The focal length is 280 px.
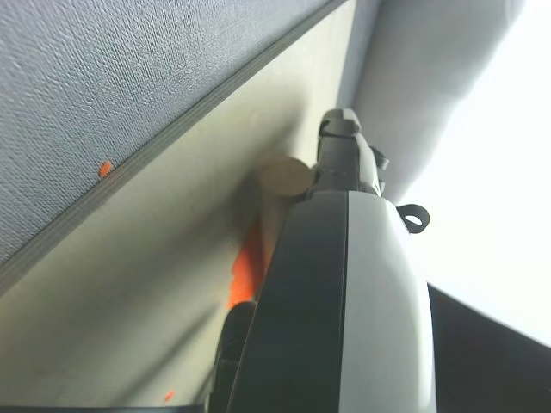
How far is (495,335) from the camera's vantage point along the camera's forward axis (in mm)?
508

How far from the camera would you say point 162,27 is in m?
0.069

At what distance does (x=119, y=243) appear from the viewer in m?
0.081

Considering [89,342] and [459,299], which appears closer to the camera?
[89,342]

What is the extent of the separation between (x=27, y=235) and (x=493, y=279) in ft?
1.806

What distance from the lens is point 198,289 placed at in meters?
0.142

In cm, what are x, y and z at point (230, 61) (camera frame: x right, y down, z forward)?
(-2.4, -5.5, 9.8)

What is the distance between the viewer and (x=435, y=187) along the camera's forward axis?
0.364 metres

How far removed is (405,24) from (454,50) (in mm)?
47

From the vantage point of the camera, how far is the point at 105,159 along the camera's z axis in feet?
0.234

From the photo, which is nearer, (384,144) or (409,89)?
(409,89)

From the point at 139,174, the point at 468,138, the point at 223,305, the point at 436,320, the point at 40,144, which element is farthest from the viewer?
the point at 436,320

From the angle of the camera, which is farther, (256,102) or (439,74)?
(439,74)

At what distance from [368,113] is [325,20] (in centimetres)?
18.8

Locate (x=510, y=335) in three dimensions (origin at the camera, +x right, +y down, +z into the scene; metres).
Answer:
(0.397, 0.221, 0.505)

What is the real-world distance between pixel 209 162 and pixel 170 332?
8.8 centimetres

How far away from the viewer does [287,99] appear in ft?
0.456

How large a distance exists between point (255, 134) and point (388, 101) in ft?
0.716

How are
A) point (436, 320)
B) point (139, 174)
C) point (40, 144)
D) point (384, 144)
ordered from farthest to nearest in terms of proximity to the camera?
point (436, 320), point (384, 144), point (139, 174), point (40, 144)

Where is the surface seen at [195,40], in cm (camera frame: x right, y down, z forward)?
(-3.0, -5.2, 8.0)

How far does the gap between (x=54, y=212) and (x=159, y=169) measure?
0.028m

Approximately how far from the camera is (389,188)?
0.385m

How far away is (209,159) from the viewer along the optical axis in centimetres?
10.3
